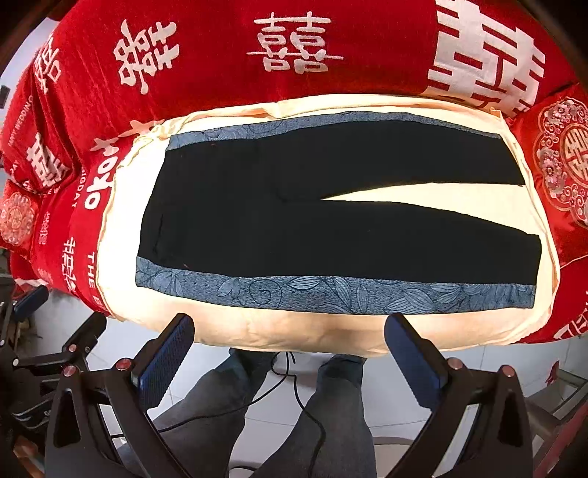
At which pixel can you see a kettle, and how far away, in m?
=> Not in this picture
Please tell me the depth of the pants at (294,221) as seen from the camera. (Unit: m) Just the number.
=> 0.352
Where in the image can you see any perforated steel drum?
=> Can't see any perforated steel drum
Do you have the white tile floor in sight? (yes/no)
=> Yes
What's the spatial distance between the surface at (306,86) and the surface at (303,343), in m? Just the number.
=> 0.508
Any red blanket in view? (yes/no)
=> Yes
